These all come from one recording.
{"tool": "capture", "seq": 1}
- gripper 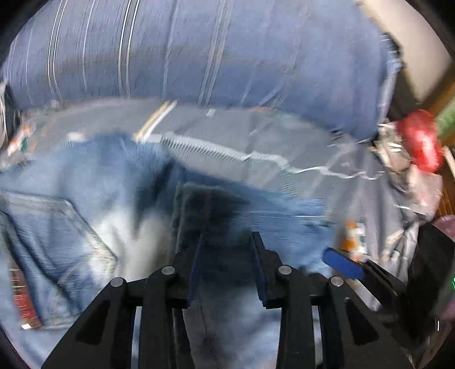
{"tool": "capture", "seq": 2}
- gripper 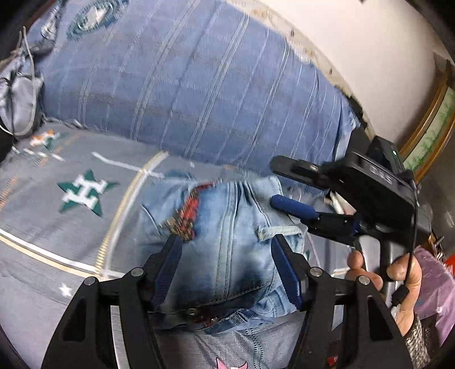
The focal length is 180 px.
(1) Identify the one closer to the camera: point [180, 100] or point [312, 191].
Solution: point [180, 100]
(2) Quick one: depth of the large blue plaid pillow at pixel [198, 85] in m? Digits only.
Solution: 0.348
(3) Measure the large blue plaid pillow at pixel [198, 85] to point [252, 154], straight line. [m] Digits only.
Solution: 0.242
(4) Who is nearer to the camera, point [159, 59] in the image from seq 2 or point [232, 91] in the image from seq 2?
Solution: point [159, 59] in the image from seq 2
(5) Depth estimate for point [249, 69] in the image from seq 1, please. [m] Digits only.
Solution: 0.267
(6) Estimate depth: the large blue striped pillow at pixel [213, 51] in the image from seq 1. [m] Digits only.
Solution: 0.227
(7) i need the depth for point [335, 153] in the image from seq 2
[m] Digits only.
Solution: 0.623
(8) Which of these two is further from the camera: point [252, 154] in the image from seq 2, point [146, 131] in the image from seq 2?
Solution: point [252, 154] in the image from seq 2
